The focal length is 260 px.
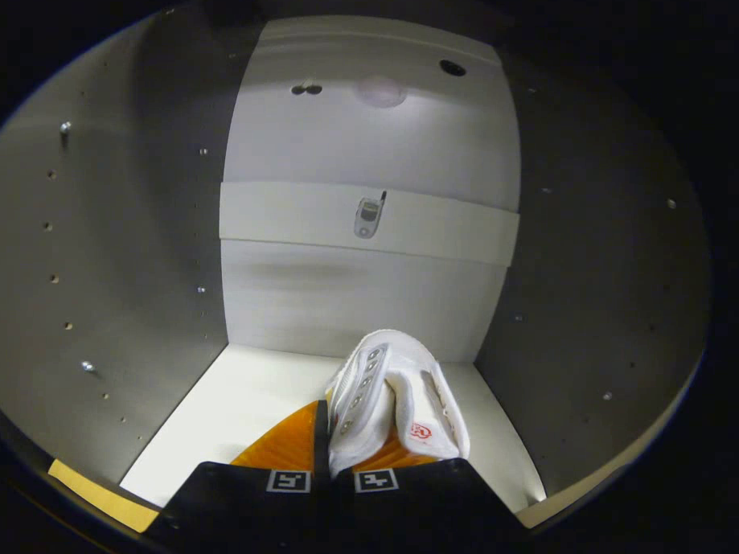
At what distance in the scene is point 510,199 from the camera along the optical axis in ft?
0.890

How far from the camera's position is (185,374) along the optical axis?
0.187 metres

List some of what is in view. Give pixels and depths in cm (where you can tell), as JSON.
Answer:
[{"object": "white shoe", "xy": [396, 395]}, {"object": "open shoe cabinet", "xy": [137, 253], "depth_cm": 12.5}, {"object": "small metal fitting", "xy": [202, 290], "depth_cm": 22.4}]

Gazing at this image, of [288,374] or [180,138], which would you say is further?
[288,374]

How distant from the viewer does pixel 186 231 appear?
187mm

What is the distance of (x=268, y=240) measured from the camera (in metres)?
0.261

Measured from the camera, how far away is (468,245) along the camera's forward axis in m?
0.282

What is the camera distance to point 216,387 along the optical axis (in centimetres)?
20.6

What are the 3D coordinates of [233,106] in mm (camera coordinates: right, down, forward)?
(-143, -228, 209)

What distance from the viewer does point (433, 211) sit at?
0.268 meters

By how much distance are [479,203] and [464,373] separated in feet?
0.783

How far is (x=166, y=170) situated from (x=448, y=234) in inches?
10.86

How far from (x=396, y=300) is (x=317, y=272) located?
95mm

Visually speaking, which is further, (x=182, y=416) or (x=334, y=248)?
(x=334, y=248)

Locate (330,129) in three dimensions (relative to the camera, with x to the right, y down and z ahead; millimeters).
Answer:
(-35, -178, 233)

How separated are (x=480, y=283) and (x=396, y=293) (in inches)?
4.09

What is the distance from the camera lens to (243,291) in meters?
0.273

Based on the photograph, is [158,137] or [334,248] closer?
[158,137]
